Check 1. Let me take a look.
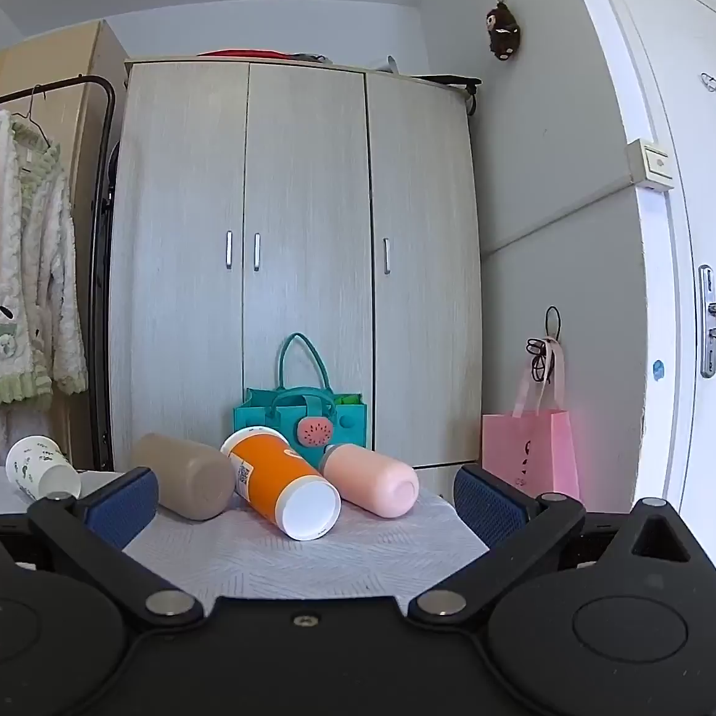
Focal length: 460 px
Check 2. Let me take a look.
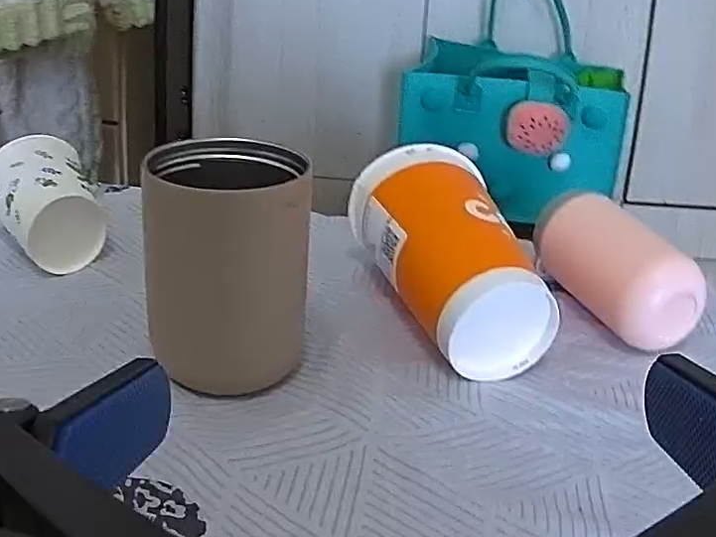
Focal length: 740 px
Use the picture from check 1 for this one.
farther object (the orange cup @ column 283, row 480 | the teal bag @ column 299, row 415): teal bag
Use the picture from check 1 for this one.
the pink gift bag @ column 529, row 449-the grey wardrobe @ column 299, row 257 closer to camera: pink gift bag
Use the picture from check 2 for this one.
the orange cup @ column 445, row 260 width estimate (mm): 68
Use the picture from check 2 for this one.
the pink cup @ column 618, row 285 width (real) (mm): 57
